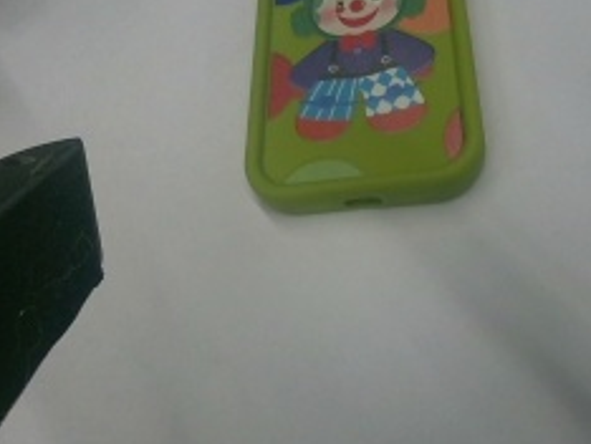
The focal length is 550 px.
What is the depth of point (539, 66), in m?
0.179
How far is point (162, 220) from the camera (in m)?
0.193
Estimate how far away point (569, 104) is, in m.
0.170
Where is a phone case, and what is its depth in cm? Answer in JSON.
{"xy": [362, 127], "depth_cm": 17.4}
